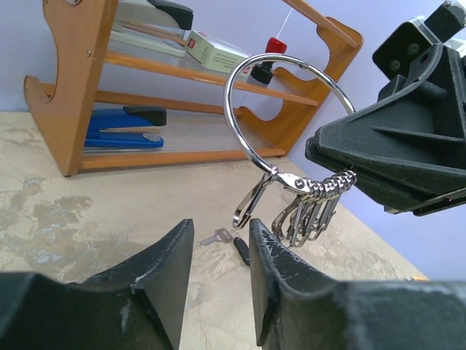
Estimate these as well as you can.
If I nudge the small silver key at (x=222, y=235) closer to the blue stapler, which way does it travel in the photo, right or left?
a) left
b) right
a) left
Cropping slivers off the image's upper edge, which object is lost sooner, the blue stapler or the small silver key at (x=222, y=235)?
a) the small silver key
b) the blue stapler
b) the blue stapler
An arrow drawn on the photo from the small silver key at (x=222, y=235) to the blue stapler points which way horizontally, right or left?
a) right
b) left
b) left
